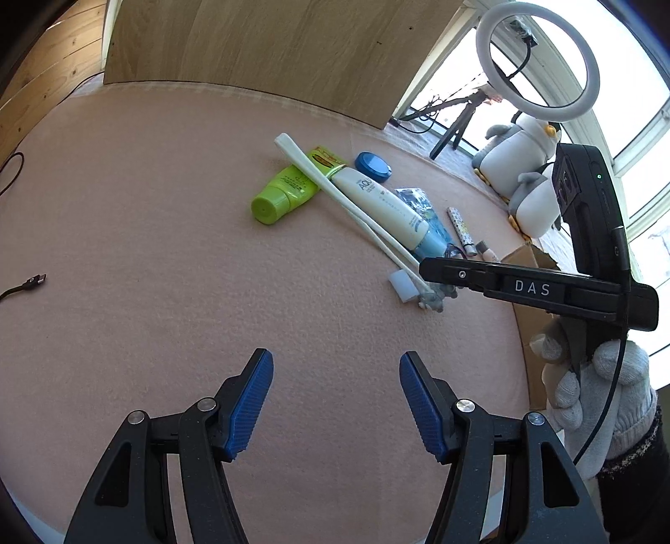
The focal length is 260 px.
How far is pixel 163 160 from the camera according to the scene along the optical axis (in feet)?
0.65

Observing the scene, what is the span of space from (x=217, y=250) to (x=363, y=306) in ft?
0.42

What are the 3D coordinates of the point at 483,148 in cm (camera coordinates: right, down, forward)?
(38.0, -35.6, 52.1)

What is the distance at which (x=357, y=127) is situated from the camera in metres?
0.38

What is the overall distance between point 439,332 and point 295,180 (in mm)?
205

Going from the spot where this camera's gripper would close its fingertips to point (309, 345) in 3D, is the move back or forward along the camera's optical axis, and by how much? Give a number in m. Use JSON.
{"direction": "forward", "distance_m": 0.054}

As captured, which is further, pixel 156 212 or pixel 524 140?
pixel 524 140

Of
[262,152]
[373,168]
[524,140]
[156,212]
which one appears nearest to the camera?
[156,212]

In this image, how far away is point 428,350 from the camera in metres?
0.23

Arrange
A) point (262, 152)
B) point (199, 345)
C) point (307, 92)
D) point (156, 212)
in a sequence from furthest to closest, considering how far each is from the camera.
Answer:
point (307, 92) → point (262, 152) → point (156, 212) → point (199, 345)

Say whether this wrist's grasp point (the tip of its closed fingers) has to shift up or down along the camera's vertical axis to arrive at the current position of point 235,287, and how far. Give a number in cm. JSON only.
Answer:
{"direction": "up", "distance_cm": 3.3}

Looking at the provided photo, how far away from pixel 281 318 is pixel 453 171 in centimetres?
47.8

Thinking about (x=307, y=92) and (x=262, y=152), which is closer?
(x=262, y=152)

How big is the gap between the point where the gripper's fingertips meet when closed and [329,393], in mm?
61

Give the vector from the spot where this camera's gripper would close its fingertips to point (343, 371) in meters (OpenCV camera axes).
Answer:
(0.005, 0.029, 0.055)

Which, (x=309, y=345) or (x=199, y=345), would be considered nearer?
(x=199, y=345)

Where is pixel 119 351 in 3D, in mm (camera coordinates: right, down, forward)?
(-143, 44, 122)

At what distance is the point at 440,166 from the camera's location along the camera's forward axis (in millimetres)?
437

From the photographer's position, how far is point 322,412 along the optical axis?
165 mm

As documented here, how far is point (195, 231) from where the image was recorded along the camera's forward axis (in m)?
0.18

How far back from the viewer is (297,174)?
0.24 metres

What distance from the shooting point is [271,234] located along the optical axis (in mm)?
212

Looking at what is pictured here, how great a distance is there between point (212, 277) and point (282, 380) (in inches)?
3.53

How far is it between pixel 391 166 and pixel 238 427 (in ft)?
1.23

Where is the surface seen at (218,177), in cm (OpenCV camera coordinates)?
(-11.4, -10.5, 21.6)

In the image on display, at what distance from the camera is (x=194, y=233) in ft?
0.60

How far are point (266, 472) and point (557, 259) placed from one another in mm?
963
